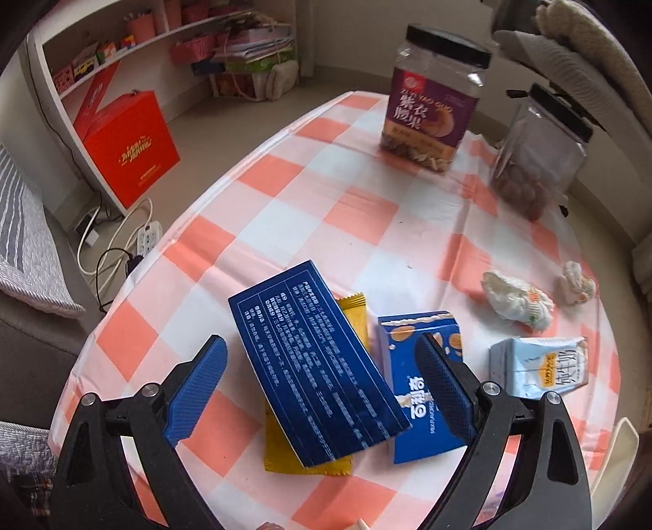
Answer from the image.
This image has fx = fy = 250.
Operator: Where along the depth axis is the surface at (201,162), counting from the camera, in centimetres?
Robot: Roughly 69.1 cm
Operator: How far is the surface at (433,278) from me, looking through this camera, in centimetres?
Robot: Roughly 19.8 cm
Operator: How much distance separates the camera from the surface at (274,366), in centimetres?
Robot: Roughly 11.9 cm
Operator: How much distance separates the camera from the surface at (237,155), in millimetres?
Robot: Roughly 696 mm
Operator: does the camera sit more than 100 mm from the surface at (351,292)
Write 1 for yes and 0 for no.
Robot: 1
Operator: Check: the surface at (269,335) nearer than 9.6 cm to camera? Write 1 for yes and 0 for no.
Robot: 0
